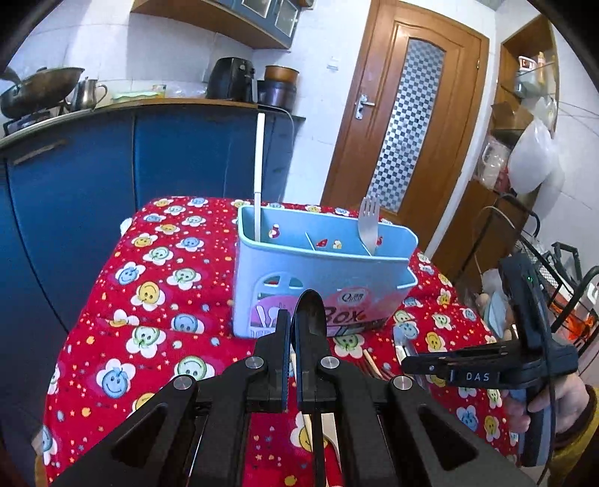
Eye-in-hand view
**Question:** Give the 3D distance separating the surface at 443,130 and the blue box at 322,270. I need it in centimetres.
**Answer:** Straight line: 154.9cm.

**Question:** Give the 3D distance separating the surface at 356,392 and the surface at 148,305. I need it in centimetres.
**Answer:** Straight line: 23.2cm.

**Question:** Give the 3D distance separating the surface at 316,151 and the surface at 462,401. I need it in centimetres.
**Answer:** Straight line: 160.1cm.

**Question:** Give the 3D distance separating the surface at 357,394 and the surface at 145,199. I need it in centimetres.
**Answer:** Straight line: 75.0cm.

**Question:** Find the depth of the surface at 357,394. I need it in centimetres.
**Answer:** Roughly 6.2cm from the viewpoint.

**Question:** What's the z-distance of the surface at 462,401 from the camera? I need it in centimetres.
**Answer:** Roughly 16.9cm.

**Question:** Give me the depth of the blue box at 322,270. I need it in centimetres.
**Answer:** Estimated at 17.0cm.

